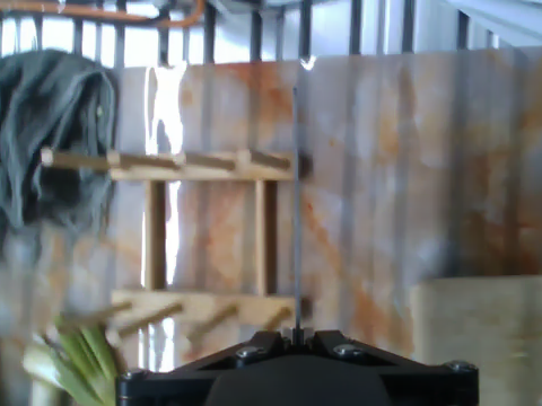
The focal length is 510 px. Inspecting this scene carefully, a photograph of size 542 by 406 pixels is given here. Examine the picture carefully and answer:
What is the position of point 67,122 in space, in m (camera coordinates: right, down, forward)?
(-0.166, -0.066, 0.431)

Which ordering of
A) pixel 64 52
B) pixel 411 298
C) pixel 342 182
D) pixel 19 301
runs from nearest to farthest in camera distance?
pixel 411 298, pixel 342 182, pixel 64 52, pixel 19 301

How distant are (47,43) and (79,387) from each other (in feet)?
0.96

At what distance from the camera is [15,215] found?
42.7cm

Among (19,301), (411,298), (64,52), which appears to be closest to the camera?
(411,298)

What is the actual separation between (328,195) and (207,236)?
0.347 feet

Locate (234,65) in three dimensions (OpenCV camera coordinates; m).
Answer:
(-0.030, -0.111, 0.416)

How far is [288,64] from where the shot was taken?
0.40 metres

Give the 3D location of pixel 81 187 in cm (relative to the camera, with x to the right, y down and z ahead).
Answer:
(-15.8, -1.3, 44.2)

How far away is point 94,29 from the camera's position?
1.473ft

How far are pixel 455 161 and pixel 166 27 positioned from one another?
0.26 metres

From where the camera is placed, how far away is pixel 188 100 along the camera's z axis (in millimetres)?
427

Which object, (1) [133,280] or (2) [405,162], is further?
(1) [133,280]

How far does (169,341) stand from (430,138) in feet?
0.88

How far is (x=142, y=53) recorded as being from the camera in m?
0.44

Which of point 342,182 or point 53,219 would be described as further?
point 53,219

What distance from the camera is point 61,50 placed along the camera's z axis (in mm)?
441

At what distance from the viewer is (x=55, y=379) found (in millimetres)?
433

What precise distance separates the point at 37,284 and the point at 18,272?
0.86 inches

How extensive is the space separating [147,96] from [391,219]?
22.6cm

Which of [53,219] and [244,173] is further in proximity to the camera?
[53,219]

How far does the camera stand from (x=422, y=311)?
362 mm

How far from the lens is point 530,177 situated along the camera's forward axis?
1.171 feet
